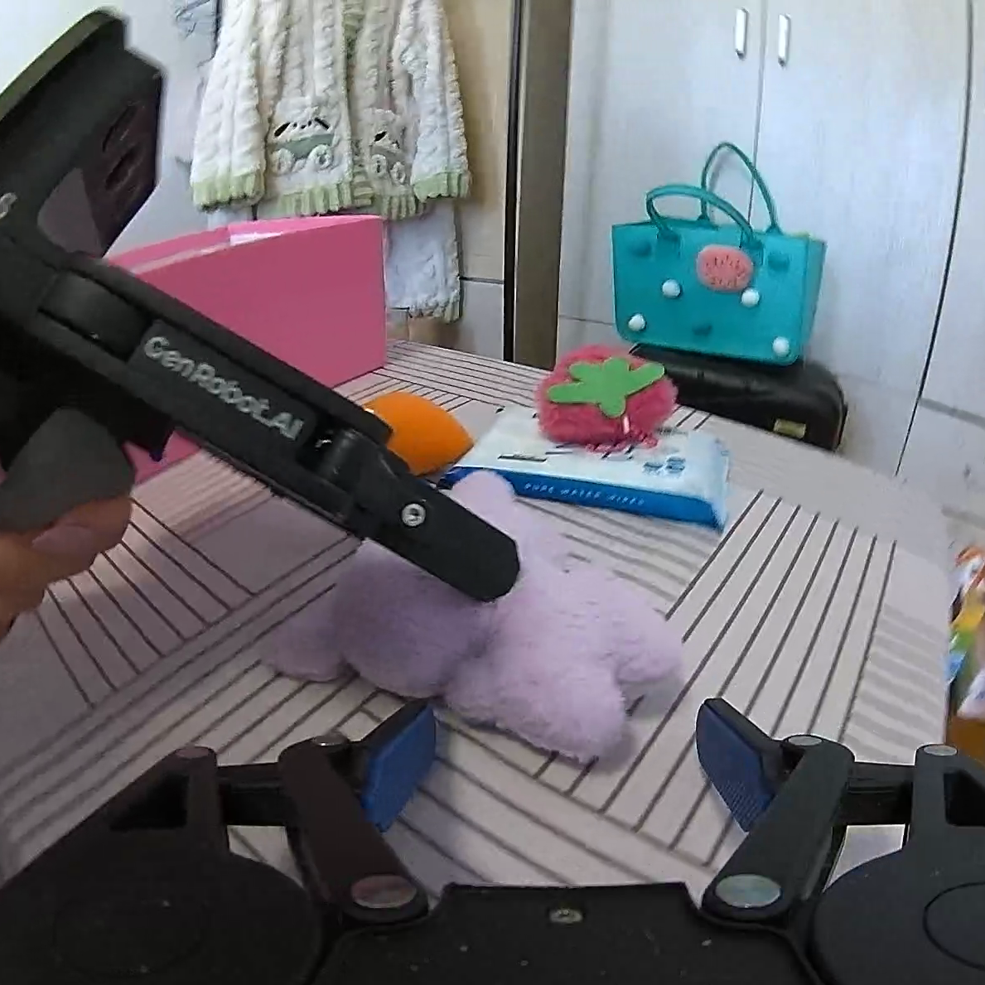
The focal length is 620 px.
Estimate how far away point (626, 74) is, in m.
0.814
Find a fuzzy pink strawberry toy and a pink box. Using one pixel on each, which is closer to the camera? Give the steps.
Fuzzy pink strawberry toy: pixel (602, 394), depth ≈ 27.7 cm
Pink box: pixel (298, 286), depth ≈ 31.9 cm
Depths: 27.7 < 31.9
Answer: fuzzy pink strawberry toy
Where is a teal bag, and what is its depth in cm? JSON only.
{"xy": [726, 289], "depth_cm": 80.8}
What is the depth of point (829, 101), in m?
0.704
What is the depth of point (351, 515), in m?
0.121
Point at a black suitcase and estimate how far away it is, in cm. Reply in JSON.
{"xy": [795, 402], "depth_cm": 82.4}
